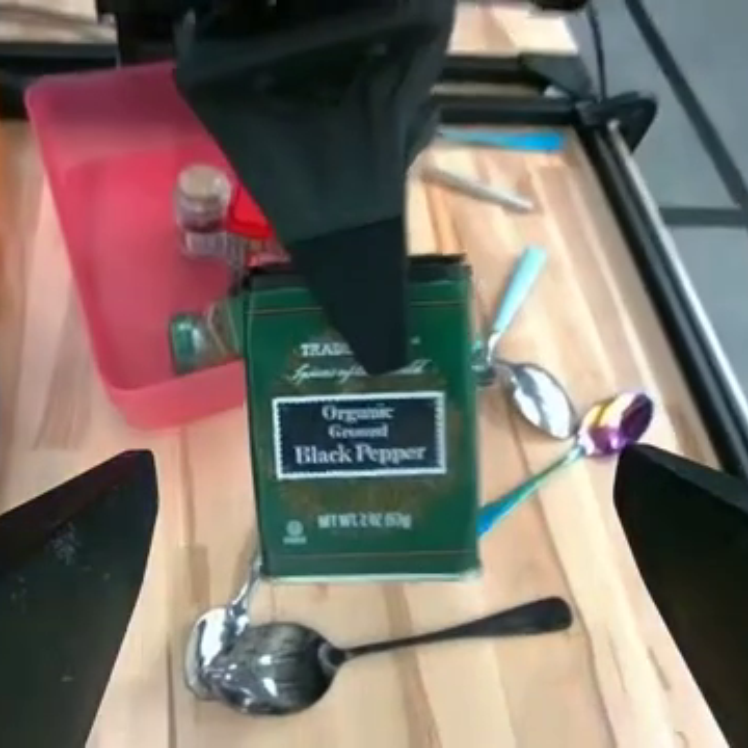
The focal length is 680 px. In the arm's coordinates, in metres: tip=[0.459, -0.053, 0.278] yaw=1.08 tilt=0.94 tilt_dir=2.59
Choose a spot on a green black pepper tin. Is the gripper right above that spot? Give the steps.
Green black pepper tin: pixel (364, 441)
Going straight down, the gripper lands at: (316, 702)
Offset right in the picture ≈ -0.001 m
Offset up in the picture ≈ 0.031 m
Picture right, in the arm's axes = (cos(yaw), sin(yaw)) = (cos(1.08), sin(1.08)) = (0.471, 0.882)
Picture up, in the arm's axes = (-sin(yaw), cos(yaw)) = (-0.882, 0.471)
Move = offset right × picture right + offset up × picture up = -0.001 × (0.471, 0.882) + 0.031 × (-0.882, 0.471) = (-0.028, 0.014) m
New position = tip + move = (0.459, -0.053) + (-0.028, 0.014) = (0.431, -0.039) m
Length of the move = √((-0.028)² + 0.014²) = 0.031 m
Lined up (within 0.02 m)? 0.031 ≥ 0.02, so no
